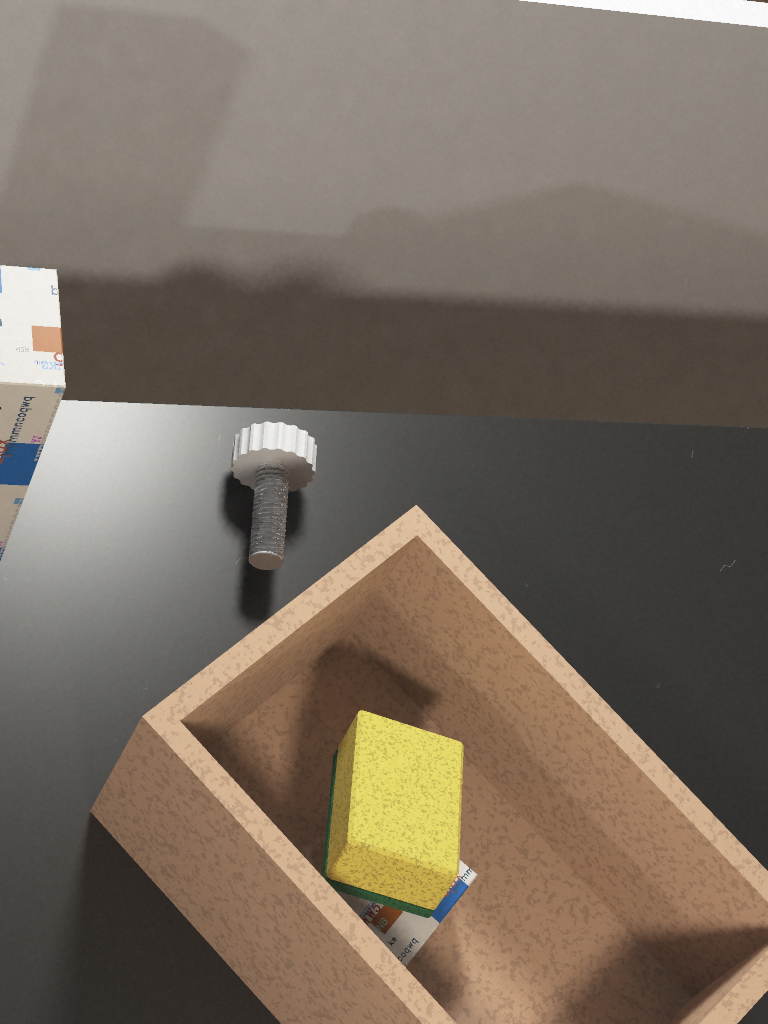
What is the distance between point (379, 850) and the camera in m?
1.11

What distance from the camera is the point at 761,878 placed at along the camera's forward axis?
1152 mm

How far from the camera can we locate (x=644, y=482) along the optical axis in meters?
1.41

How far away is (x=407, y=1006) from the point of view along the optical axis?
1057mm

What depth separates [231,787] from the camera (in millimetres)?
1083

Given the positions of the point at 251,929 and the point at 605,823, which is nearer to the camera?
the point at 251,929

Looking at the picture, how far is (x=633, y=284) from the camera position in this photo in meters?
1.64

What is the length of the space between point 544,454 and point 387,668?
19.6cm

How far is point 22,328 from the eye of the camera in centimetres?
108.4

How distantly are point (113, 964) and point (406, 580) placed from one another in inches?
9.91

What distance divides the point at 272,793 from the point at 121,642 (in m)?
0.12

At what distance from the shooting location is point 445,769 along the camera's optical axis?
116.9 cm

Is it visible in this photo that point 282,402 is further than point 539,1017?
Yes

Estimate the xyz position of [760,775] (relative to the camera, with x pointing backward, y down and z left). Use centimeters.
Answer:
(-132.9, 15.4, -21.9)

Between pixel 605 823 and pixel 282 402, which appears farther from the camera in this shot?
pixel 282 402

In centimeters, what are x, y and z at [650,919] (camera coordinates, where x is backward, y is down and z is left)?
(-122.7, 21.9, -14.3)

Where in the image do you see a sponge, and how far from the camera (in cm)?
(394, 815), 113.2 cm

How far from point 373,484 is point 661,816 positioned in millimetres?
285
